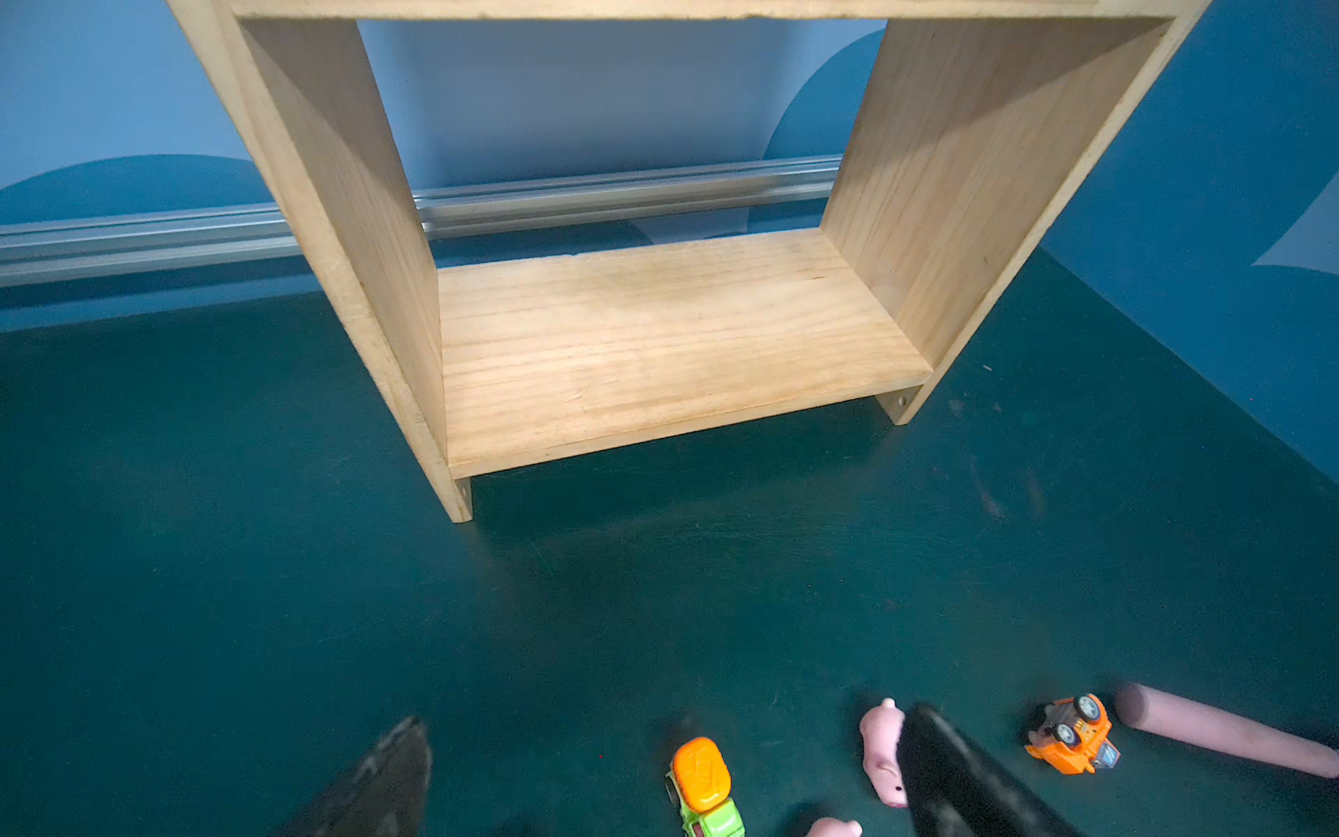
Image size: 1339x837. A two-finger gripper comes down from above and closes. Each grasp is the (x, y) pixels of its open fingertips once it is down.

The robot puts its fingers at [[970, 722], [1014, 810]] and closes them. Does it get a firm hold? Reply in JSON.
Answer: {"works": false, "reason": "misses"}

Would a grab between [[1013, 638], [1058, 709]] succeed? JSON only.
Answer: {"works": false, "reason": "finger_hits_object"}

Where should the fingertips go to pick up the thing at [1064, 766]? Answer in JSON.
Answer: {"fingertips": [[1033, 686], [1087, 796]]}

